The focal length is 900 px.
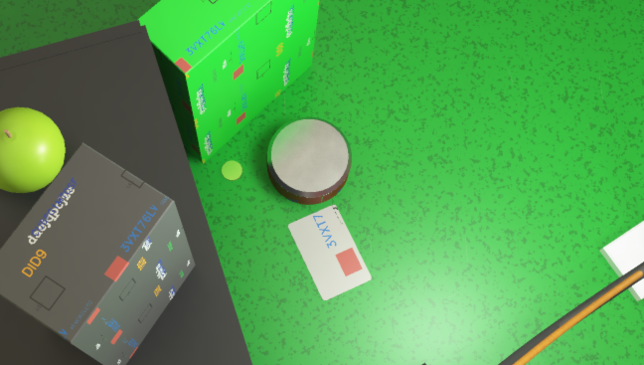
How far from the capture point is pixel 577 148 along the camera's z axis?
95.0cm

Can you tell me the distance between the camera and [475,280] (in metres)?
0.90

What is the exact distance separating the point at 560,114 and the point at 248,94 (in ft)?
1.11

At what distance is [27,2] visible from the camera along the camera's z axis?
96.2 centimetres

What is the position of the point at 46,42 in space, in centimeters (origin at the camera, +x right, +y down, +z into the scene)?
(-29.2, -14.9, 94.9)

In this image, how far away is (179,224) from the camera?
52.3 cm

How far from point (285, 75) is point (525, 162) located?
0.875 ft

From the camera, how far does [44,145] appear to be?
0.60 m

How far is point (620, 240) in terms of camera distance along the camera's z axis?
90.7cm

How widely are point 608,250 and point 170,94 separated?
46.0 cm

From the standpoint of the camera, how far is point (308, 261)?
2.933 ft

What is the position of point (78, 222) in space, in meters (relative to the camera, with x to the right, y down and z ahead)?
(-0.130, 0.021, 0.475)

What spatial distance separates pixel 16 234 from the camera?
1.546ft

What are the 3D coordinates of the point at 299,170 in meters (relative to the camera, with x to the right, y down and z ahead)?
(-0.022, -0.012, 0.886)

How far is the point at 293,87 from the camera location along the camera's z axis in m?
0.95

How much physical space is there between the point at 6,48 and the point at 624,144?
66.2cm
